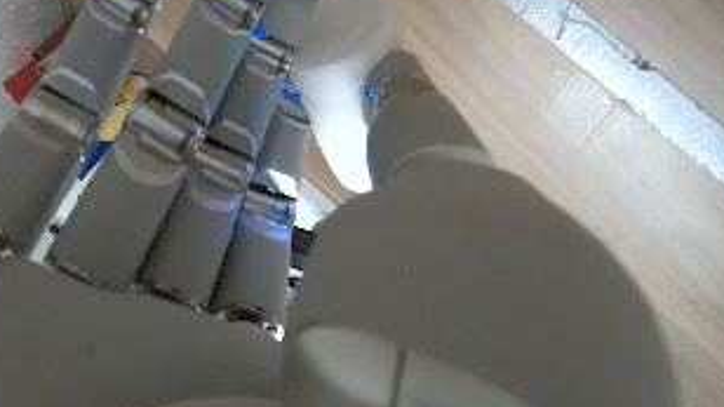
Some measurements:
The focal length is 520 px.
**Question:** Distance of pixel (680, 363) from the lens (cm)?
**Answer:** about 34.7 cm

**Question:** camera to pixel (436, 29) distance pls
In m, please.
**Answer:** about 0.249 m

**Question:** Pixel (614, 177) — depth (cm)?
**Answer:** about 26.4 cm

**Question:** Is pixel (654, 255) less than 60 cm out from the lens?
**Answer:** yes

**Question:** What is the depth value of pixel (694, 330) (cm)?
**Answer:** about 31.6 cm

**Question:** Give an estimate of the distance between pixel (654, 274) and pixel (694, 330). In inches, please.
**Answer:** about 1.6 in

